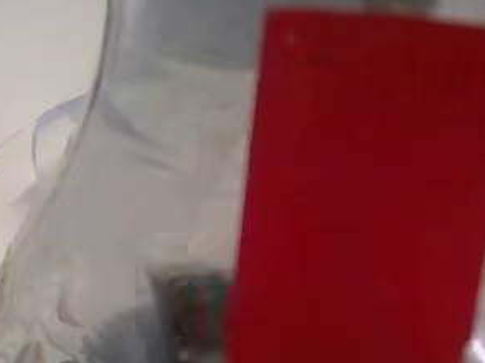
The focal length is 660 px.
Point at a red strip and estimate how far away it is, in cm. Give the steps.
Position in the image: (388, 119)
Edges: (233, 327), (462, 356)
Apparent size = √((462 - 233)² + (356 - 327)²) = 231 px
Actual size ≈ 2.5 cm
Distance = focal length · actual size / apparent size = 660 · 2.5 / 231 = 7.1 cm
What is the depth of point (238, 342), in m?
0.07
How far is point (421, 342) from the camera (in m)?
0.07
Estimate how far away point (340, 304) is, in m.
0.07
